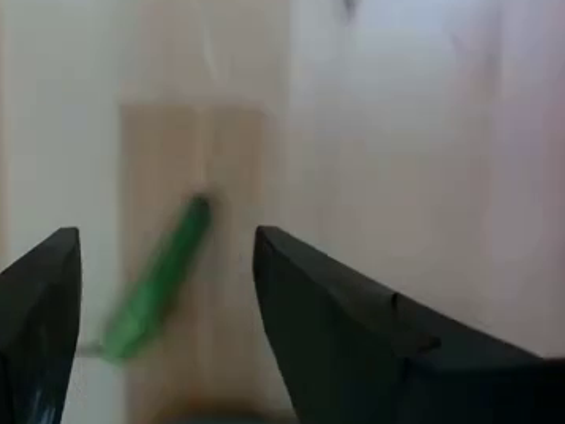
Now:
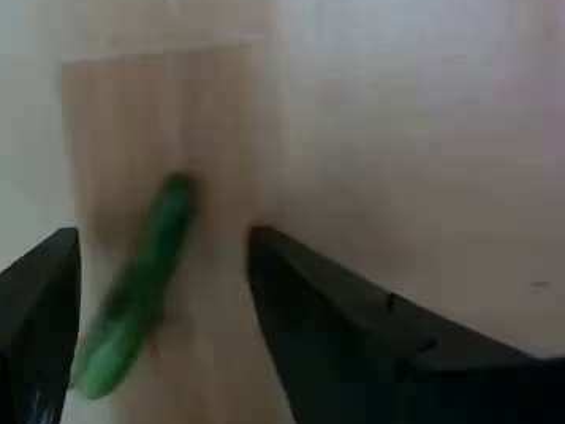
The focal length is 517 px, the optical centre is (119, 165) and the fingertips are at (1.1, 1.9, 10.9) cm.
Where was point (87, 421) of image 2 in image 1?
[103, 382]
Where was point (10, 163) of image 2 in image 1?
[70, 173]
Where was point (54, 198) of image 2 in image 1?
[101, 204]
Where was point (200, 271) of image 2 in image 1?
[209, 270]
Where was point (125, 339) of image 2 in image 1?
[147, 317]
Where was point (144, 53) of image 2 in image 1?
[185, 103]
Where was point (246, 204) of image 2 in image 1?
[250, 222]
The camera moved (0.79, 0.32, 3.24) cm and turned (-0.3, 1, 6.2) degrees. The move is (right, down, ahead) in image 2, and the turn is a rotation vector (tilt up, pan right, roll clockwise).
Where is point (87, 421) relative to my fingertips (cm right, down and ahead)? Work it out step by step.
Same point in image 1: (103, 382)
Lens distortion: small
Without the rotation = (103, 382) rotated by (0.3, -1, -6.2) degrees = (117, 380)
Parallax in y = 380 - 421 = -41 px
Pixels from centre = 380 - 165 = 215 px
Depth = (focal length × move down - pixels from centre × move ahead) / parallax = (517 × 0.32 - 215 × 3.24) / (-41) = (165.44 - 696.6) / (-41) = -531.16 / (-41) = 13.0 cm
Right of the camera = (x - centre x) × depth / focal length = (87 - 119) × 13.0 / 517 = -0.8 cm
Down from the camera = (y - centre y) × depth / focal length = (421 - 165) × 13.0 / 517 = 6.4 cm
From the fingertips = (right, down, depth) - fingertips = (-0.8, 6.4, 13.0) - (1.1, 1.9, 10.9) = (-1.9, 4.5, 2.1) cm
Would the fingertips close on that exact spot? no
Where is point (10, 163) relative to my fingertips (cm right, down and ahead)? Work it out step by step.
Same point in image 1: (70, 173)
Lens distortion: small
Without the rotation = (70, 173) rotated by (0.3, -1, -6.2) degrees = (62, 176)
Parallax in x = 62 - 10 = 52 px
Pixels from centre = 62 - 119 = -57 px
Depth = (focal length × move right - pixels from centre × move ahead) / parallax = (517 × 0.79 - (-57) × 3.24) / 52 = (408.43 - (-184.68)) / 52 = 593.11 / 52 = 11.4 cm
Right of the camera = (x - centre x) × depth / focal length = (10 - 119) × 11.4 / 517 = -2.4 cm
Down from the camera = (y - centre y) × depth / focal length = (163 - 165) × 11.4 / 517 = 0.0 cm
From the fingertips = (right, down, depth) - fingertips = (-2.4, 0.0, 11.4) - (1.1, 1.9, 10.9) = (-3.5, -1.9, 0.5) cm
Would the fingertips close on that exact spot? maybe
